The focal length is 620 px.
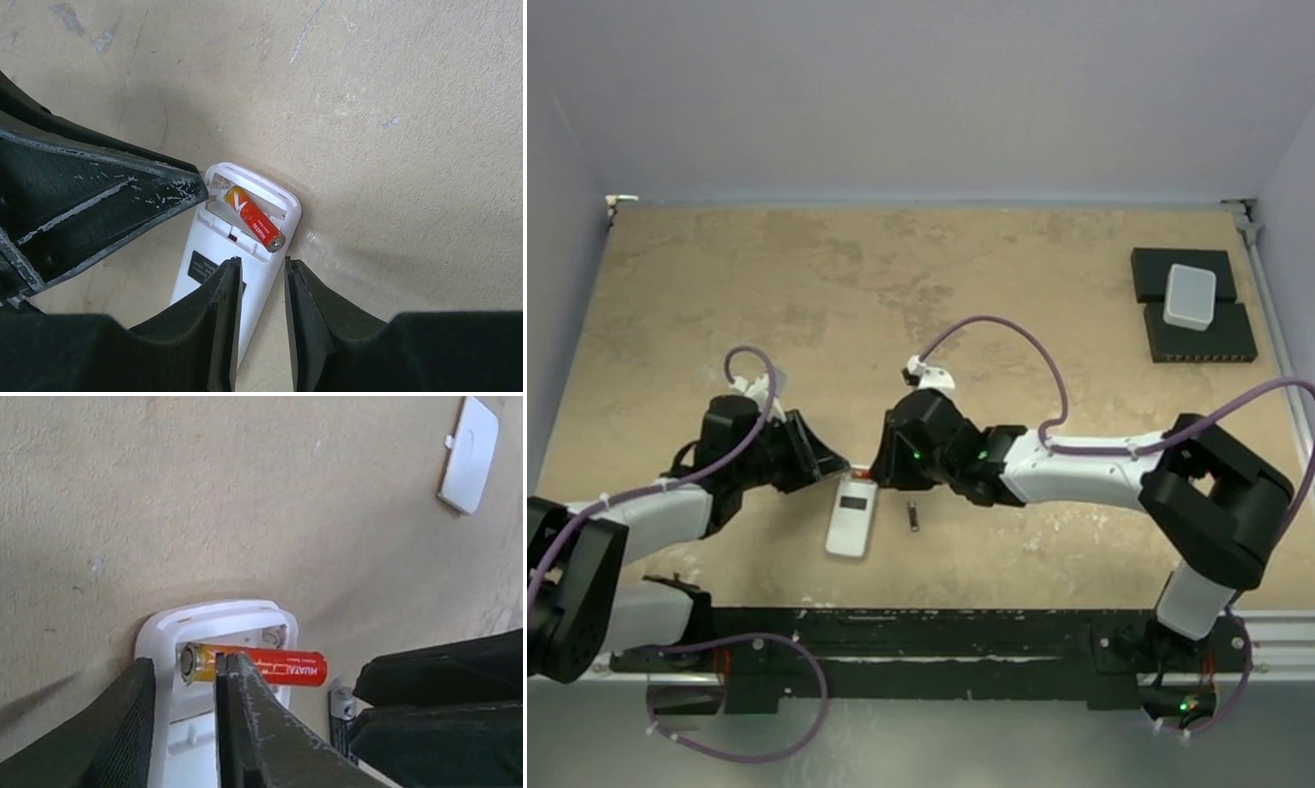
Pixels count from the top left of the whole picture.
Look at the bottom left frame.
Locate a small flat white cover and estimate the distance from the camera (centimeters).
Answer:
(470,474), 28.9 centimeters

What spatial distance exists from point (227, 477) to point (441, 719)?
0.087m

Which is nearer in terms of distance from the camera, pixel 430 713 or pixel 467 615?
pixel 430 713

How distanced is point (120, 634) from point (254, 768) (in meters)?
0.084

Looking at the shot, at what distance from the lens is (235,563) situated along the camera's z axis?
0.611 ft

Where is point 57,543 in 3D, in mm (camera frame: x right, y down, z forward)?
(-47, -11, 138)

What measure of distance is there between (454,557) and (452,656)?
134mm

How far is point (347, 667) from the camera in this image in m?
0.250

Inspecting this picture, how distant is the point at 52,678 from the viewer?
145 millimetres

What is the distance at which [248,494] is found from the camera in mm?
184

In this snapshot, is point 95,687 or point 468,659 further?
point 468,659

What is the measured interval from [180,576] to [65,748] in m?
0.086

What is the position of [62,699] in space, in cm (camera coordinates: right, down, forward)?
(-4.8, 2.6, 14.9)

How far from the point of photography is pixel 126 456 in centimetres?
14.8

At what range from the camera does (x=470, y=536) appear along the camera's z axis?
1.039 feet

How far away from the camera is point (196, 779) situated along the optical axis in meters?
0.165

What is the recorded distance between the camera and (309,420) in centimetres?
19.9

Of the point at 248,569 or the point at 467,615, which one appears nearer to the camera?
the point at 248,569
